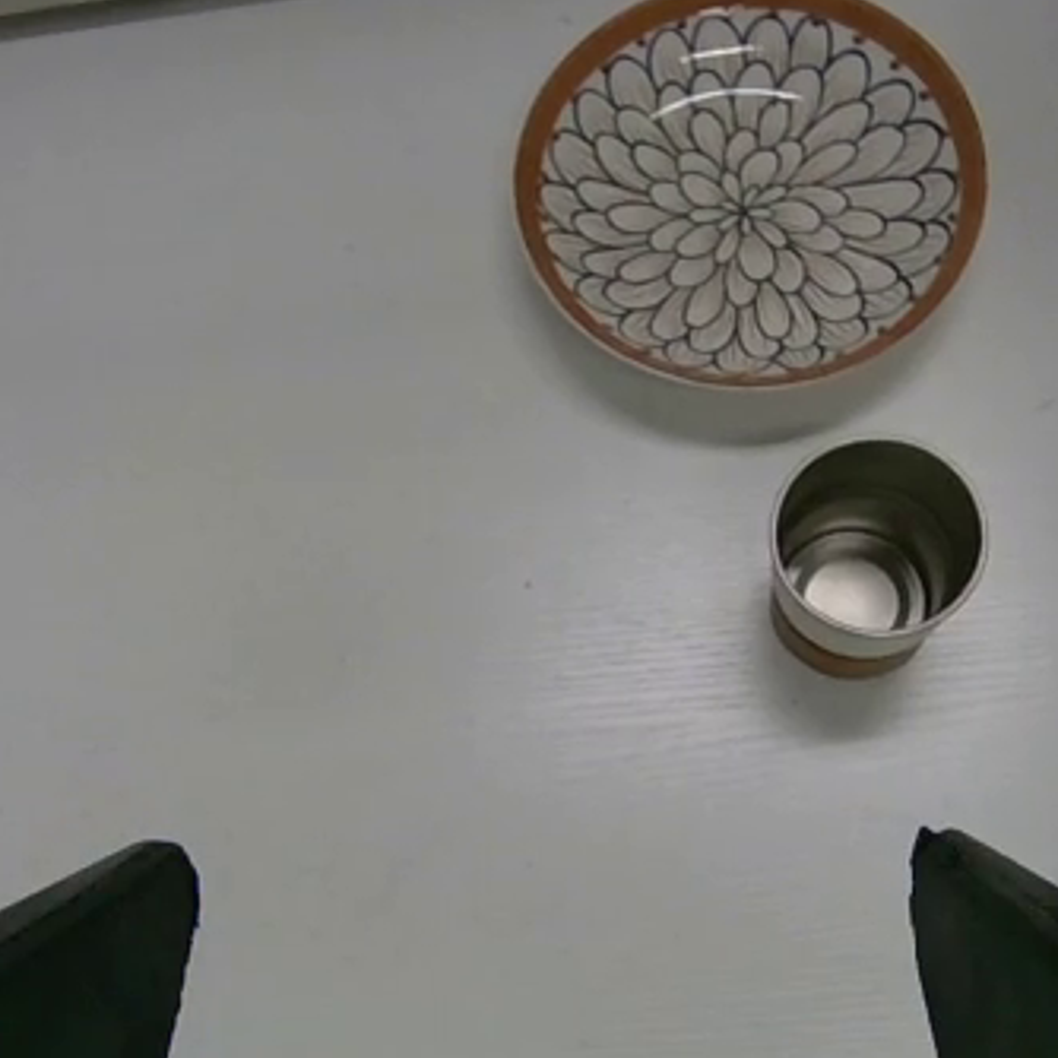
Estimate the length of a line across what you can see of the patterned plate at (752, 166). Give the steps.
Actual size ~ 20.4 cm
Edges: (514, 182), (983, 182)
Size in the image = 983 - 514 = 469 px
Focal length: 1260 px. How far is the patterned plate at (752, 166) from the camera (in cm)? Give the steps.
Distance from the camera = focal length * actual size / size in the image = 1260 * 20.4 / 469 = 54.8 cm
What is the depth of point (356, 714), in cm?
53.4
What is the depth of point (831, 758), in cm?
51.5
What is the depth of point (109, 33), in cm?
62.6
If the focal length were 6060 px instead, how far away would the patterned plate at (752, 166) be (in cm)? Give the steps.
Distance from the camera = focal length * actual size / size in the image = 6060 * 20.4 / 469 = 263.6 cm
